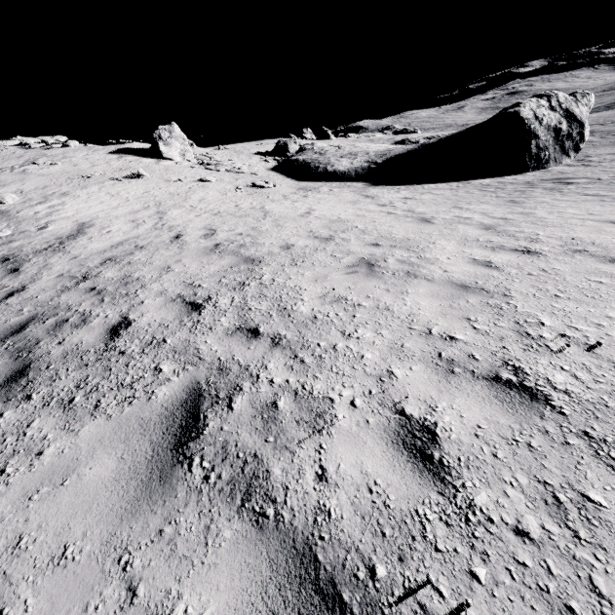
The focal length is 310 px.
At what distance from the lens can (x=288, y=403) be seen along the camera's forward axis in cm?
282

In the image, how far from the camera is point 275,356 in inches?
136

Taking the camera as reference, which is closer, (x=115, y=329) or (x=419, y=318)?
(x=419, y=318)

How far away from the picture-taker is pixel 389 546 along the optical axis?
1.79 meters

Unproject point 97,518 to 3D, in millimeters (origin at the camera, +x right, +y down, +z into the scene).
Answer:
(-1416, 1429, 2116)

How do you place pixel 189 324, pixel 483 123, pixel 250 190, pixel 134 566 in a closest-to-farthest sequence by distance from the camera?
1. pixel 134 566
2. pixel 189 324
3. pixel 250 190
4. pixel 483 123

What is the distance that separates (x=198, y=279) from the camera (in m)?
5.86

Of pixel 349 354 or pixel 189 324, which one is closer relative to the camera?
pixel 349 354

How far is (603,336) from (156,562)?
4346 millimetres

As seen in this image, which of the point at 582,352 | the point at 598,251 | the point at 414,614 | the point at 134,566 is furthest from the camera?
the point at 598,251

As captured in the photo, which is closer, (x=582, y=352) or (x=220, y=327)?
(x=582, y=352)

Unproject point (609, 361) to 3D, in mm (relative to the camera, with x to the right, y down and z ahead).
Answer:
(2784, 493, 2874)

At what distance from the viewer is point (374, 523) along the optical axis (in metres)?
1.90

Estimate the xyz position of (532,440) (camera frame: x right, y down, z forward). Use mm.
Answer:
(1617, 951, 2243)

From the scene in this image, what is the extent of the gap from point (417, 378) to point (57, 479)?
3.07 metres

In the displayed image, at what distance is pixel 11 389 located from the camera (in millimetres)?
3509

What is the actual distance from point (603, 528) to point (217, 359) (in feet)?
10.7

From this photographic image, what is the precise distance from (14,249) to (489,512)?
13446mm

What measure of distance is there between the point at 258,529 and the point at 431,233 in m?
7.11

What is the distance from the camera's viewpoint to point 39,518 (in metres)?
2.17

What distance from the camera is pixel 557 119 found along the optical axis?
75.9ft

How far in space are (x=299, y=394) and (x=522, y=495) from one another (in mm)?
1746

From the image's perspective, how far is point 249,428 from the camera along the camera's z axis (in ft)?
8.62
